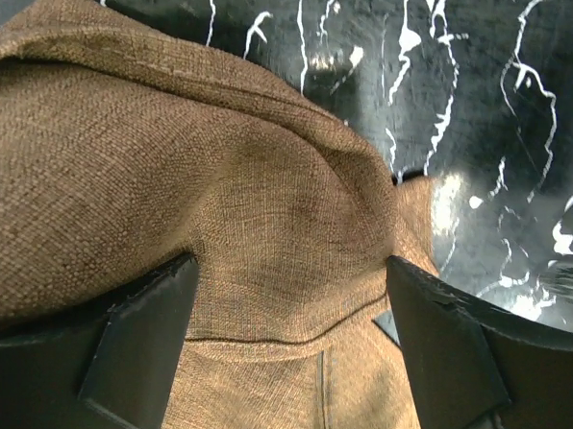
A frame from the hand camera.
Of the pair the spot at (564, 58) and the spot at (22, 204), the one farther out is the spot at (564, 58).
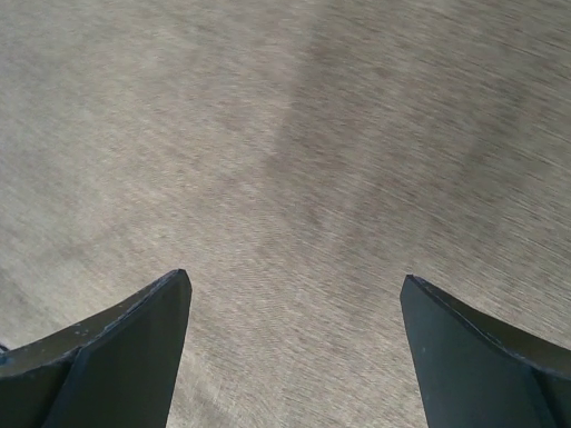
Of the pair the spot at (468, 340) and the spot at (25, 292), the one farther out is the spot at (25, 292).
